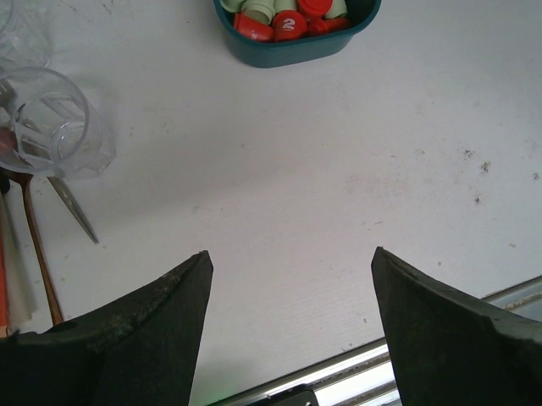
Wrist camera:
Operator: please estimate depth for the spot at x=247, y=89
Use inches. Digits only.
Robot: 14.3
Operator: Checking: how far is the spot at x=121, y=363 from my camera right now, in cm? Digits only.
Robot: 6.9
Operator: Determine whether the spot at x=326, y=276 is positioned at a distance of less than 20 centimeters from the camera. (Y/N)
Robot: N
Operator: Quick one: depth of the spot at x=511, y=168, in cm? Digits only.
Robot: 38.7
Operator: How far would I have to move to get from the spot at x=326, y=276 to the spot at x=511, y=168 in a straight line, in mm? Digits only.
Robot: 256
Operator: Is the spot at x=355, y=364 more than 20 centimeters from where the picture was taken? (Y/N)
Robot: Y
